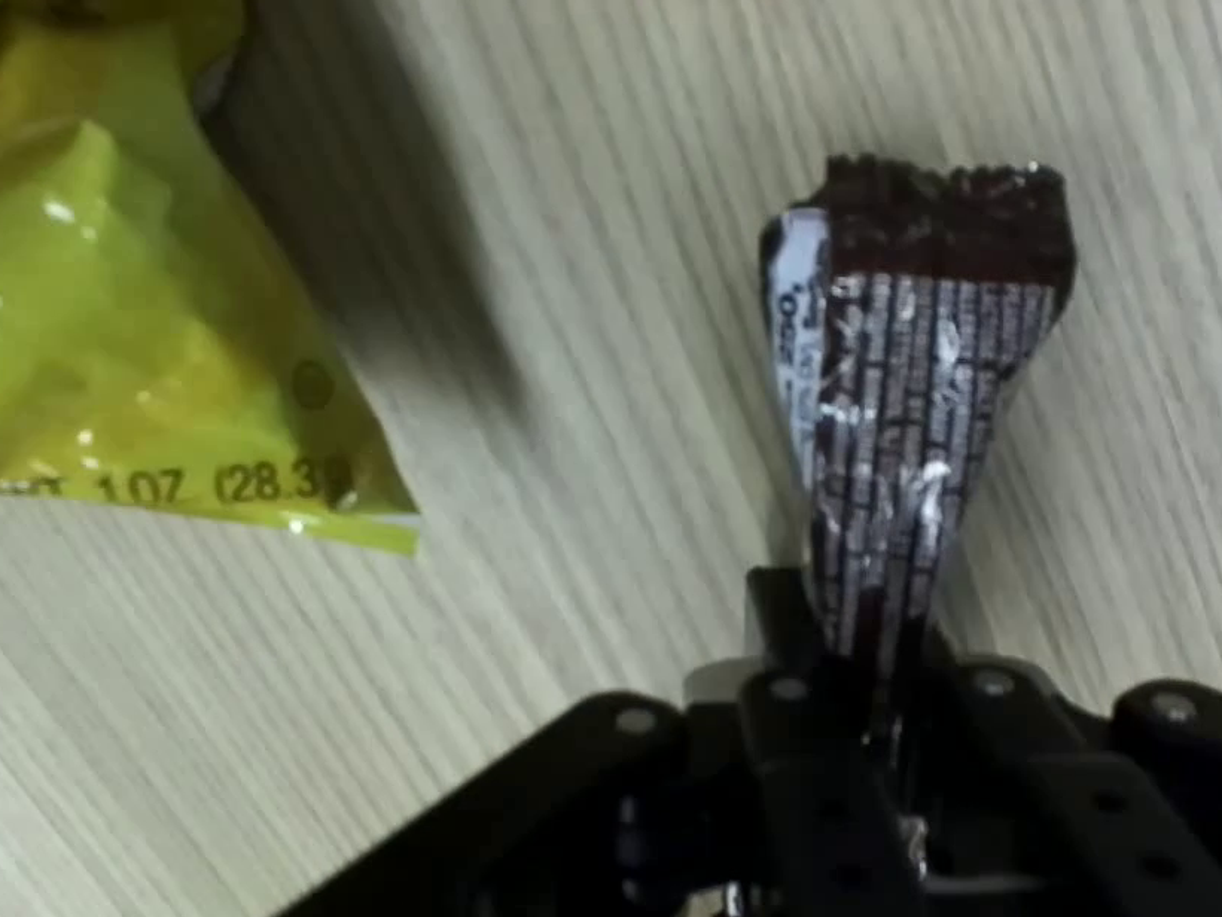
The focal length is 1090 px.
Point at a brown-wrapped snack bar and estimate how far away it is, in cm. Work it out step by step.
Location: (911, 386)
Edges: (769, 332), (992, 432)
Span in the image = sqrt((992 - 769)^2 + (432 - 332)^2) = 244 px
True span: about 2.7 cm
Distance from the camera = focal length * true span / span in the image = 1090 * 2.7 / 244 = 12.1 cm
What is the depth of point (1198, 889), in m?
0.088
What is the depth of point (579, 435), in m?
0.181
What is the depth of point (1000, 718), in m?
0.121
